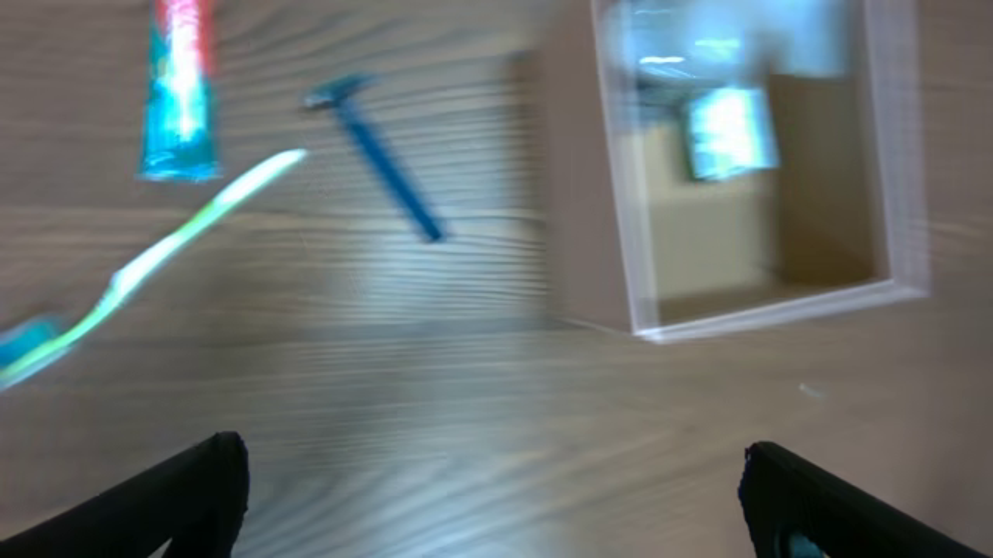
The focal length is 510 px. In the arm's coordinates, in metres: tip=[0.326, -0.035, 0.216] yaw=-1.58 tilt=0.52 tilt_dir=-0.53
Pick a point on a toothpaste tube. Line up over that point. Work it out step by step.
Toothpaste tube: pixel (180, 155)
Spot straight below the gripper: (397, 328)
Offset right in the picture ≈ -0.119 m
Offset up in the picture ≈ 0.098 m
Picture right, in the arm's axes = (cos(yaw), sin(yaw)) = (cos(-1.58), sin(-1.58)) = (-0.009, -1.000)
Picture up, in the arm's axes = (-sin(yaw), cos(yaw)) = (1.000, -0.009)
Move = offset right × picture right + offset up × picture up = -0.119 × (-0.009, -1.000) + 0.098 × (1.000, -0.009) = (0.099, 0.118) m
Target = tip + move = (0.326, -0.035) + (0.099, 0.118) = (0.425, 0.083) m
Distance to move = √(0.099² + 0.118²) = 0.154 m
Already lined up (within 0.02 m)? 0.154 ≥ 0.02, so no
